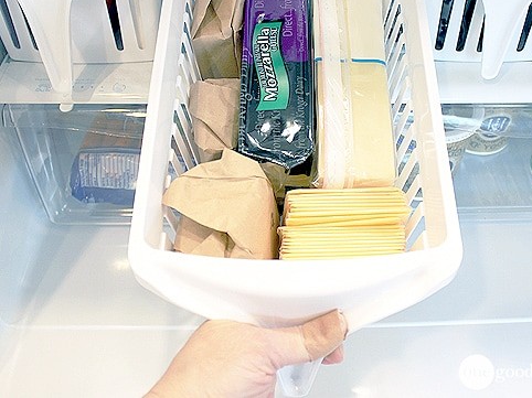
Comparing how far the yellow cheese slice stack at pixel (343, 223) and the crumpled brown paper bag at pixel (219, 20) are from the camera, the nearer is the yellow cheese slice stack.
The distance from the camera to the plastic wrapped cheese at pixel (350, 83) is 66.7 cm.
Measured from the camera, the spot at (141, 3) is 71.4 cm away.
